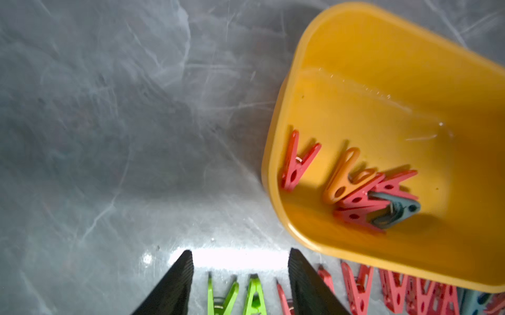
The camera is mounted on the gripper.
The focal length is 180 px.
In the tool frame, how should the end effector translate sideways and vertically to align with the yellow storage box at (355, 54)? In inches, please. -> It's 3.8 inches to the right and 3.7 inches up.
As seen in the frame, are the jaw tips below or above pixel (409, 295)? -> In the frame, the jaw tips are above pixel (409, 295).
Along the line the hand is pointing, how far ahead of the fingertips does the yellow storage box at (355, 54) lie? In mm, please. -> I'd say 112 millimetres.
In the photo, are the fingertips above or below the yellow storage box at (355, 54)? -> The fingertips appear below the yellow storage box at (355, 54) in the photo.
